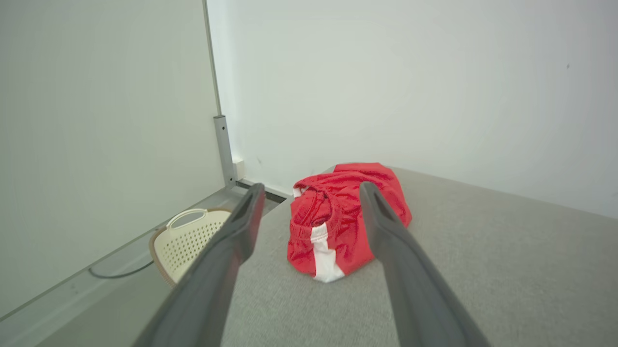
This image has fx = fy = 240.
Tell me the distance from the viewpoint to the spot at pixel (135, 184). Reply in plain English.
The depth of the spot at pixel (135, 184) is 0.652 m.

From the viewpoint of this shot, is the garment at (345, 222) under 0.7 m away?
Yes.

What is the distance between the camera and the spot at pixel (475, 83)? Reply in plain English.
The spot at pixel (475, 83) appears at a camera distance of 0.539 m.

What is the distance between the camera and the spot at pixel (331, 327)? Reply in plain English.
From the viewpoint of this photo, the spot at pixel (331, 327) is 0.224 m away.

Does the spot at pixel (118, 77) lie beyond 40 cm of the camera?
Yes.

